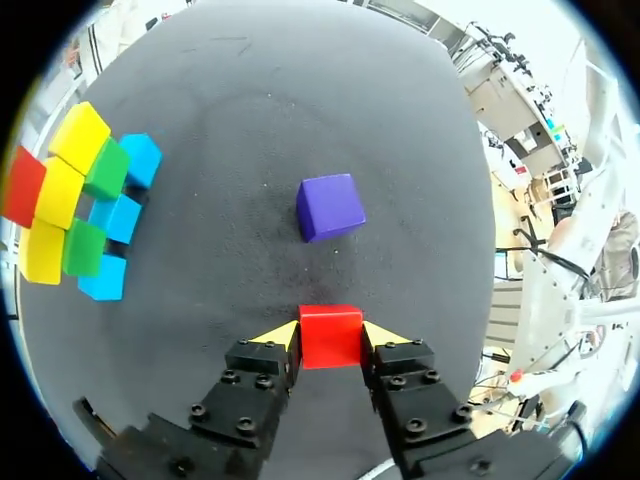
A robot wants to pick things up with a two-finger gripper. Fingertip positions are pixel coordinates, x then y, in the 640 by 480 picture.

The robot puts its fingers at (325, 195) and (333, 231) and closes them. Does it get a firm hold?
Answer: No

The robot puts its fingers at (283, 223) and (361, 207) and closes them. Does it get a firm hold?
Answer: Yes

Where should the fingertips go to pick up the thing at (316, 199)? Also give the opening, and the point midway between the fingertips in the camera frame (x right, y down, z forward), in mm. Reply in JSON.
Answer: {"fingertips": [[318, 172], [341, 258]], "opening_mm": 60, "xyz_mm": [0, -20, 135]}

